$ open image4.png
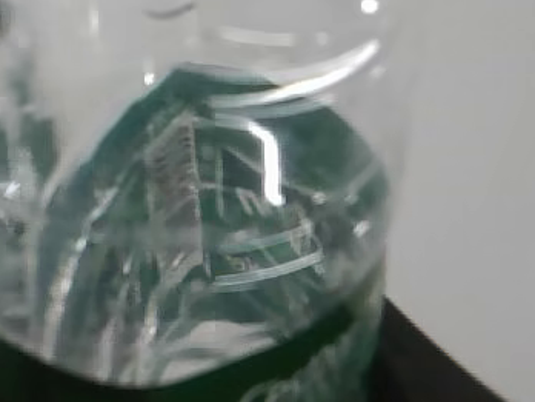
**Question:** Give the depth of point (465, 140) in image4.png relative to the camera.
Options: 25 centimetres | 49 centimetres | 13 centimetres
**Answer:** 25 centimetres

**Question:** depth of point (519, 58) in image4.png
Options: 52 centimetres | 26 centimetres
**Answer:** 26 centimetres

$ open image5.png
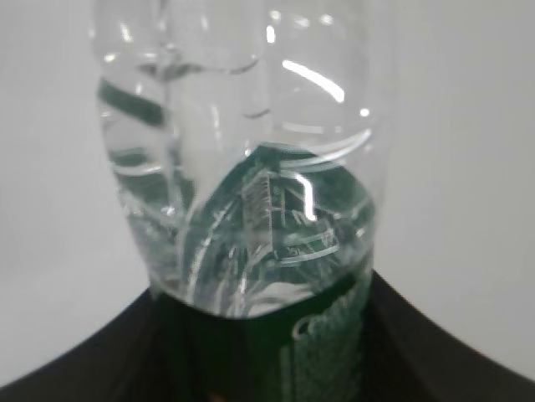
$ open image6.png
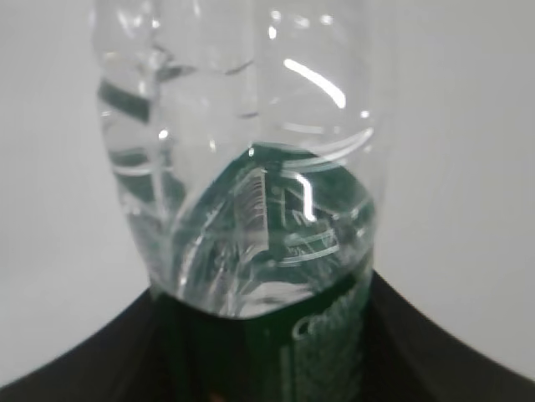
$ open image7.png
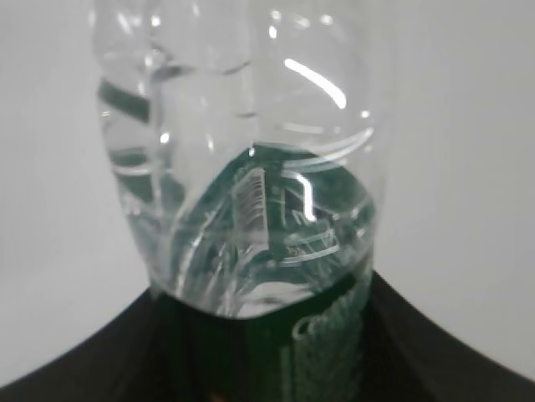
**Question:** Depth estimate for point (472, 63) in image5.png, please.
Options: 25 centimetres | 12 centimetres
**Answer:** 25 centimetres

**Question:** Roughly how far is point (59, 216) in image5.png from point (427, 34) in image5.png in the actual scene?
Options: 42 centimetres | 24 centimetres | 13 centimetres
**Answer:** 24 centimetres

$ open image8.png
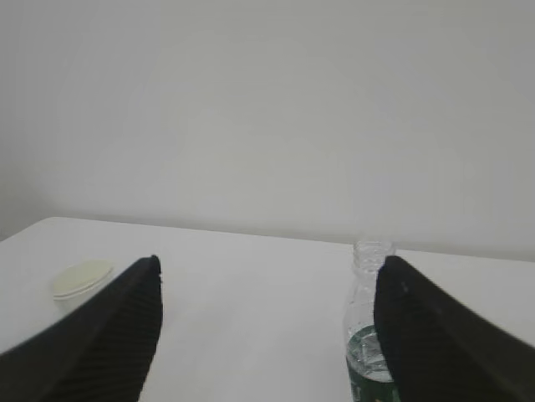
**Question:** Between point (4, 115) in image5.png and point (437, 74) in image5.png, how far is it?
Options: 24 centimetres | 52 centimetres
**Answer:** 24 centimetres

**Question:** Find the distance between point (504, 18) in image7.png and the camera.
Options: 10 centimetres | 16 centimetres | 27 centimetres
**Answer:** 27 centimetres

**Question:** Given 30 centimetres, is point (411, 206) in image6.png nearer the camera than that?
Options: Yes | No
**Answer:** Yes

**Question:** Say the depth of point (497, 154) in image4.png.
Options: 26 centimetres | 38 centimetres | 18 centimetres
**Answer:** 26 centimetres

